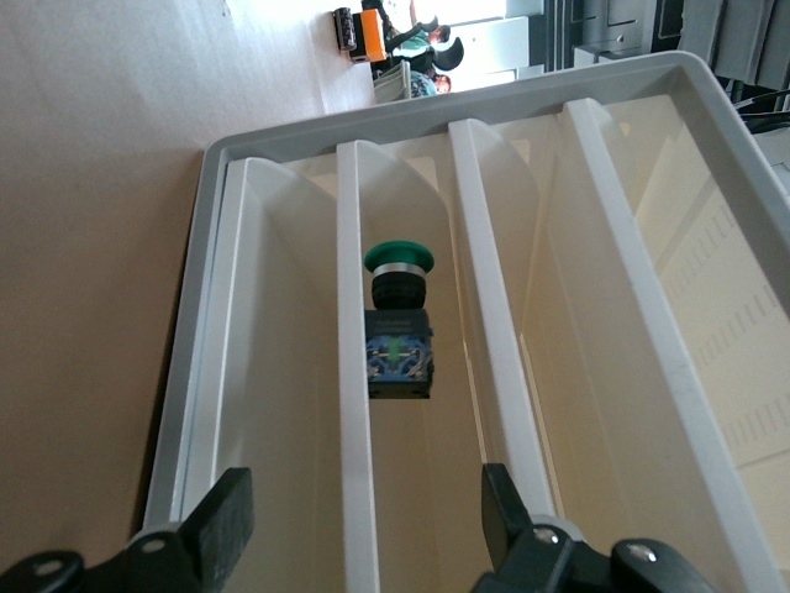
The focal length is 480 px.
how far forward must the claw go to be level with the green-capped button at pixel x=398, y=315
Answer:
0.078 metres
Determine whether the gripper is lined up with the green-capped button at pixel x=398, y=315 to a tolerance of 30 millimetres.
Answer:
Nope
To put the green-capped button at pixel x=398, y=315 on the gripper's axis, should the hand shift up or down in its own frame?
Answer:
Up
